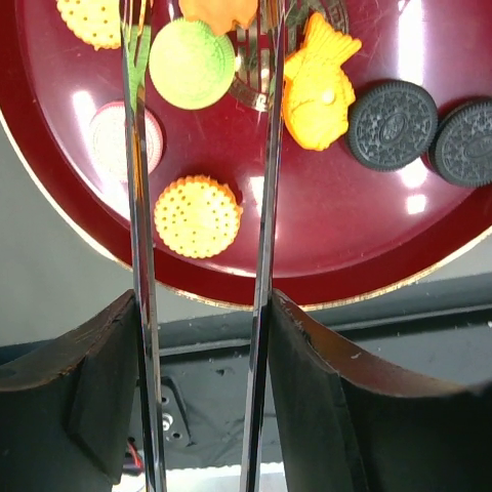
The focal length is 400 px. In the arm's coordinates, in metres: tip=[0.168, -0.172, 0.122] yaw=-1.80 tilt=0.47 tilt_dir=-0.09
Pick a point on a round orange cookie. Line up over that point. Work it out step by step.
Round orange cookie: pixel (198, 212)
Going straight down, the gripper lands at: (215, 222)
Gap right in the image ≈ -0.009 m
Gap up in the image ≈ 0.006 m
Image right, in the arm's axes = (cos(yaw), sin(yaw)) = (cos(-1.80), sin(-1.80)) = (-0.227, -0.974)
Image up, in the arm's axes = (-sin(yaw), cos(yaw)) = (0.974, -0.227)
Move = gap right × image right + gap up × image up = -0.009 × (-0.227, -0.974) + 0.006 × (0.974, -0.227) = (0.008, 0.007) m
Target = tip + move = (0.168, -0.172) + (0.008, 0.007) = (0.176, -0.165) m
Length of the move = √(0.008² + 0.007²) = 0.011 m
Lined up before the move (within 0.02 m)? 0.011 < 0.02, so yes
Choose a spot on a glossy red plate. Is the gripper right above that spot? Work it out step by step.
Glossy red plate: pixel (362, 231)
Going straight down, the gripper lands at: (215, 222)
Gap right in the image ≈ 0.089 m
Gap up in the image ≈ -0.013 m
Image right, in the arm's axes = (cos(yaw), sin(yaw)) = (cos(-1.80), sin(-1.80)) = (-0.227, -0.974)
Image up, in the arm's axes = (-sin(yaw), cos(yaw)) = (0.974, -0.227)
Move = gap right × image right + gap up × image up = 0.089 × (-0.227, -0.974) + (-0.013) × (0.974, -0.227) = (-0.033, -0.084) m
Target = tip + move = (0.168, -0.172) + (-0.033, -0.084) = (0.135, -0.256) m
Length of the move = √((-0.033)² + (-0.084)²) = 0.090 m
Lined up (within 0.02 m)? 0.090 ≥ 0.02, so no
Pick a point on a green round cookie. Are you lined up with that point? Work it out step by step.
Green round cookie: pixel (191, 60)
Going straight down, the gripper lands at: (215, 222)
Gap right in the image ≈ -0.012 m
Gap up in the image ≈ 0.083 m
Image right, in the arm's axes = (cos(yaw), sin(yaw)) = (cos(-1.80), sin(-1.80)) = (-0.227, -0.974)
Image up, in the arm's axes = (-sin(yaw), cos(yaw)) = (0.974, -0.227)
Move = gap right × image right + gap up × image up = -0.012 × (-0.227, -0.974) + 0.083 × (0.974, -0.227) = (0.084, -0.007) m
Target = tip + move = (0.168, -0.172) + (0.084, -0.007) = (0.252, -0.179) m
Length of the move = √(0.084² + (-0.007)²) = 0.084 m
Lined up (within 0.02 m)? 0.084 ≥ 0.02, so no
